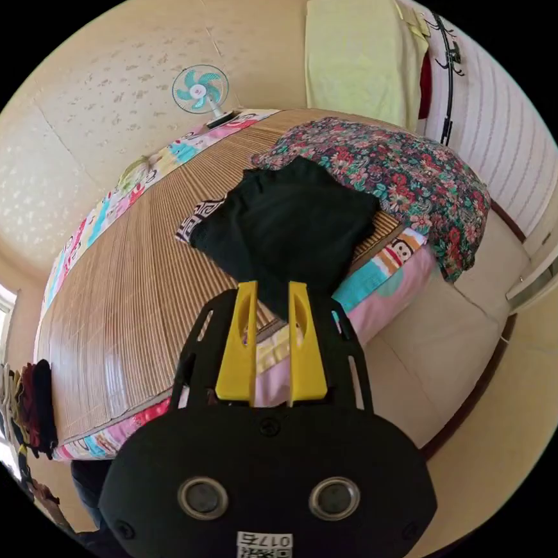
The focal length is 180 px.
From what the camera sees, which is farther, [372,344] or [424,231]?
[372,344]

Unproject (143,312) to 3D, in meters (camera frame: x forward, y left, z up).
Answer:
(0.363, 0.335, -0.080)

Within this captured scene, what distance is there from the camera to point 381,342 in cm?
96.7

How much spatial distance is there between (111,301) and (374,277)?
2.365 feet

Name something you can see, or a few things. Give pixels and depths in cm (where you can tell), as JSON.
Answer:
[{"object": "floral cushion", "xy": [397, 167], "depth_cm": 31.8}, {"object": "black long sleeve", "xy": [288, 224], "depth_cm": 34.1}, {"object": "black-and-white patterned cloth", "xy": [195, 221]}, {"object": "bamboo mat", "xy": [135, 282], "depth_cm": 42.3}]

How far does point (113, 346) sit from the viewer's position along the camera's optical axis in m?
0.34

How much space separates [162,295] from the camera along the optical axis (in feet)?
1.22

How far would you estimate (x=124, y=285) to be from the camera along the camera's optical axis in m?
0.43

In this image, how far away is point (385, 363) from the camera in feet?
2.97

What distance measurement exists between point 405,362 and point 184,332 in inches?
46.96

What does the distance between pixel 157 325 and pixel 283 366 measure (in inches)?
11.45

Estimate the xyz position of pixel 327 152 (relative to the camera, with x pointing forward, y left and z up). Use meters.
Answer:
(0.406, -0.132, 0.339)

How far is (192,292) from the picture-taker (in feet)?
1.17

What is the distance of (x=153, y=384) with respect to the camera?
270mm

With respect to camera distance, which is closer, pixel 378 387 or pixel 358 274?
pixel 358 274

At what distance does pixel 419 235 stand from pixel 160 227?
724 mm

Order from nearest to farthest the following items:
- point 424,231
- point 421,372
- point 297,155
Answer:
point 424,231 → point 297,155 → point 421,372

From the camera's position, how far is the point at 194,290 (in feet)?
1.17
